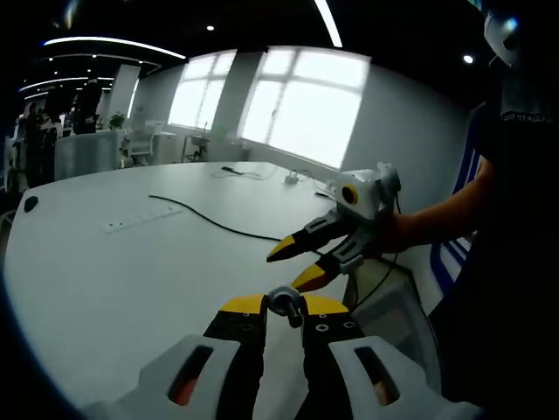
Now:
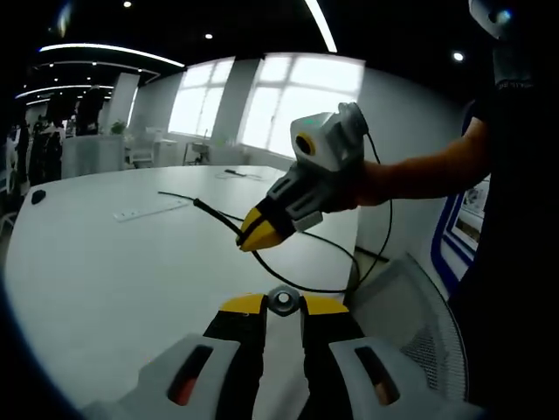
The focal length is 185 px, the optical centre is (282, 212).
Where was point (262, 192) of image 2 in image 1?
[259, 193]
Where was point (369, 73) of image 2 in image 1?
[374, 71]
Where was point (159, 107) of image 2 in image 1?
[159, 99]
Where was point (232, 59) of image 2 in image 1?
[234, 51]
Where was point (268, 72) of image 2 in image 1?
[271, 65]
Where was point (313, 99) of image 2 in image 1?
[315, 94]
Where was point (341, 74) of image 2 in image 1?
[346, 70]
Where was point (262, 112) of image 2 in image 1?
[263, 106]
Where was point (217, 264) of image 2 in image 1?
[207, 284]
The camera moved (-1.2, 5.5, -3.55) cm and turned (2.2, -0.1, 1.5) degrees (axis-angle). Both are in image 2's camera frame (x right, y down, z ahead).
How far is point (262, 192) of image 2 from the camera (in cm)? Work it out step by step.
Same point in image 1: (259, 193)
Lens distortion: small
Corrected for the turn = (259, 193) rotated by (-2.2, 0.1, -1.5) degrees = (259, 201)
Parallax in y = 201 - 192 = 9 px, too small to triangulate
Depth by eye ~ 104.9 cm
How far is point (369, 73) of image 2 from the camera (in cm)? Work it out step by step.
Same point in image 1: (374, 71)
Lens distortion: too large to triangulate
Depth by eye ~ 189.3 cm
